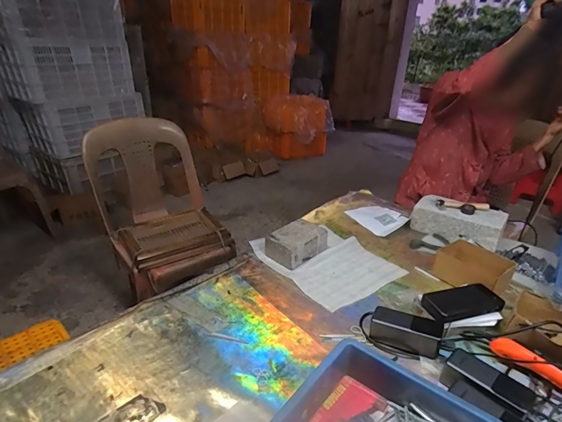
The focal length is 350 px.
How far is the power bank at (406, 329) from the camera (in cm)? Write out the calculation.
Edge pixels: (370, 322), (440, 341)
True size ≈ 14.1 cm
Apparent size = √((440 − 370)² + (341 − 322)²) = 73 px
Distance from the camera = focal length × true size / apparent size = 350 × 14.1 / 73 = 67.6 cm
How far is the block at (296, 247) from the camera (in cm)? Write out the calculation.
Edge pixels: (270, 258), (322, 227)
True size ≈ 16.4 cm
Apparent size = √((322 − 270)² + (258 − 227)²) = 61 px
Distance from the camera = focal length × true size / apparent size = 350 × 16.4 / 61 = 94.1 cm
